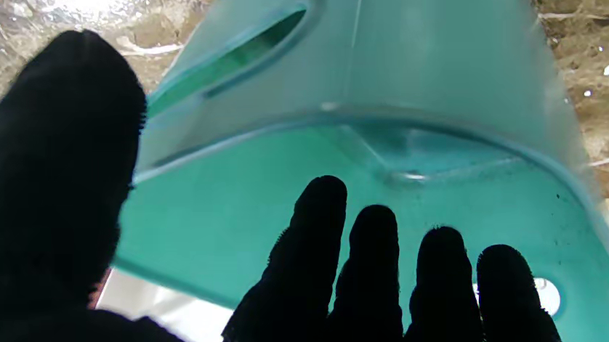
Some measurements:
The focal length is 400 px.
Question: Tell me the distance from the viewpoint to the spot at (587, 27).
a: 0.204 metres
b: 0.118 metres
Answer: a

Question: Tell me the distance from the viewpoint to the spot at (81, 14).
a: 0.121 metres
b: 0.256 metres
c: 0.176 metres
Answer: b

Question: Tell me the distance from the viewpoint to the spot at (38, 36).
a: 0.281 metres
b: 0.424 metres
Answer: a

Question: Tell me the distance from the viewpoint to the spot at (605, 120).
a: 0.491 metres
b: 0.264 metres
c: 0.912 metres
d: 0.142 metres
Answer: b

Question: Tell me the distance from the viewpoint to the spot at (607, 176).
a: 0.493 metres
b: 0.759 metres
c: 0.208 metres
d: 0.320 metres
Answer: d

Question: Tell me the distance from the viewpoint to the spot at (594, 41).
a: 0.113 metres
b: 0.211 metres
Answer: b

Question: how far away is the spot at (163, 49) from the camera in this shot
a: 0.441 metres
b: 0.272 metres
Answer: b

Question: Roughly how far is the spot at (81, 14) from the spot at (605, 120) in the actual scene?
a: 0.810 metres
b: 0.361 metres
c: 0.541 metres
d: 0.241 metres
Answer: b

